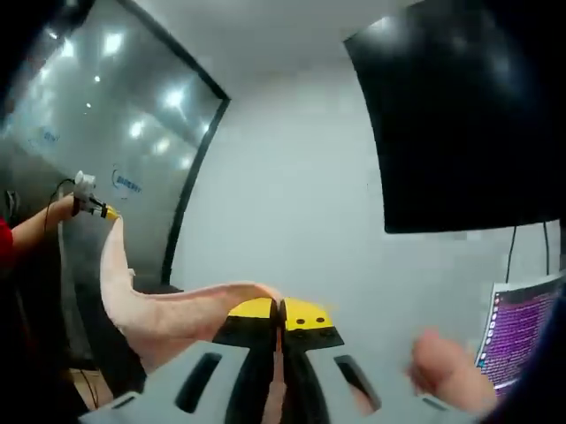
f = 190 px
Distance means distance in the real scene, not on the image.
measured distance the spot at pixel (297, 69) to the spot at pixel (350, 286) - 1.612m
the spot at pixel (350, 286) observed depth - 0.641m
camera-to-spot at pixel (322, 326) distance - 0.079m
the spot at pixel (207, 93) distance from the spot at pixel (297, 94) - 0.776m
